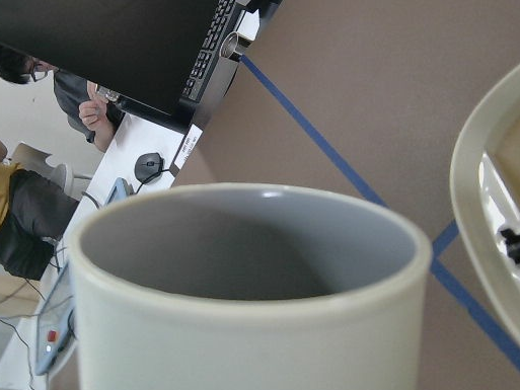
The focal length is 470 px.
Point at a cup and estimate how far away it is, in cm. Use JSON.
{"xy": [224, 290], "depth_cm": 15.4}
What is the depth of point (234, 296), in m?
0.15
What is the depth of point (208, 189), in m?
0.15
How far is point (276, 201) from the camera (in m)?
0.15
